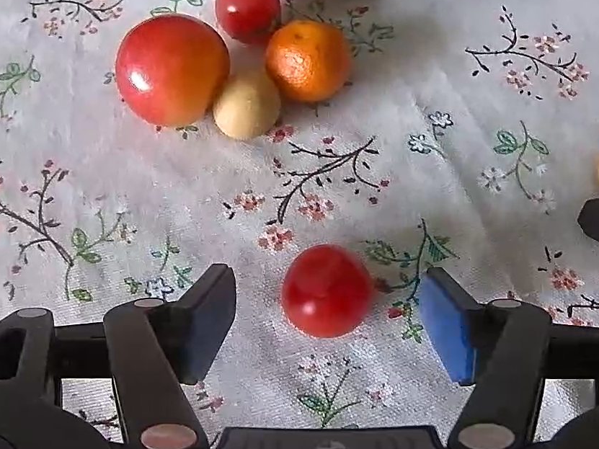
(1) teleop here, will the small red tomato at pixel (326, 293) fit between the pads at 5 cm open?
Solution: yep
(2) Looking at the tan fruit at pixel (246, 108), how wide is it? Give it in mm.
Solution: About 26 mm across.
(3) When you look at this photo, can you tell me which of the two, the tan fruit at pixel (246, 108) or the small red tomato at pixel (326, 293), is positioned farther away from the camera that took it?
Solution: That's the tan fruit.
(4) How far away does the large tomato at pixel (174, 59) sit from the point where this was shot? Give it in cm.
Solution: Roughly 18.0 cm from the viewpoint.
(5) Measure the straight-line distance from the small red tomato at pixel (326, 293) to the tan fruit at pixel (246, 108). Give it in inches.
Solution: ~3.0 in
